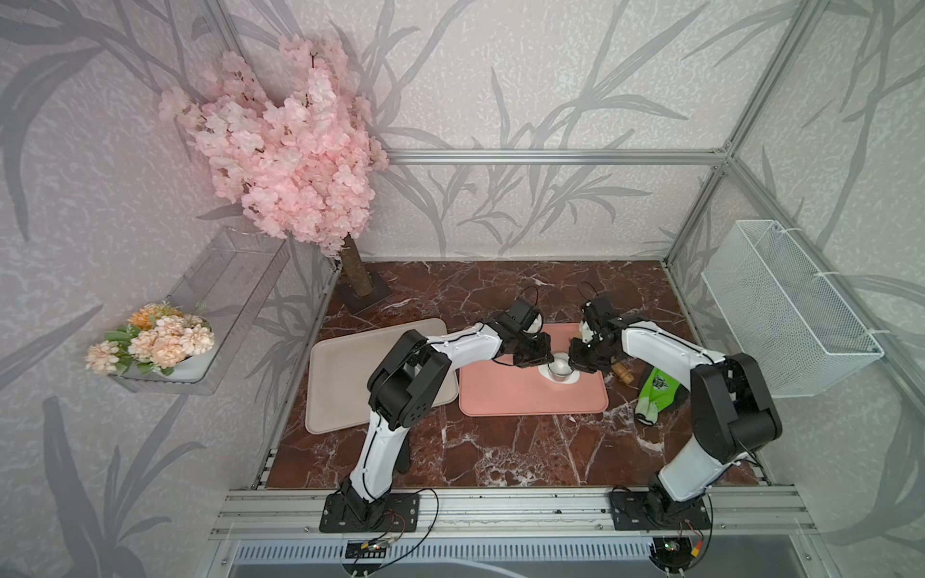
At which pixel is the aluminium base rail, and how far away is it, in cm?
(244, 513), 76.6 cm
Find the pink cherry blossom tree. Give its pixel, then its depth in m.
(303, 163), 0.700 m
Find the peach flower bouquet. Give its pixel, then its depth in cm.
(160, 337), 50.3 cm
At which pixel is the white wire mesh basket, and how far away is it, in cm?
(806, 341), 60.9 cm
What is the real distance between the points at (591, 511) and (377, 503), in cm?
45.2
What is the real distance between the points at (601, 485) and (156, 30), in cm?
122.7
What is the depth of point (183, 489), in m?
0.671
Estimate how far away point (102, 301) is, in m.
0.526
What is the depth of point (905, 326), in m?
0.578
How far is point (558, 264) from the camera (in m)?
1.210
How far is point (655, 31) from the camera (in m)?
0.765
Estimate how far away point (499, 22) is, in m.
0.753
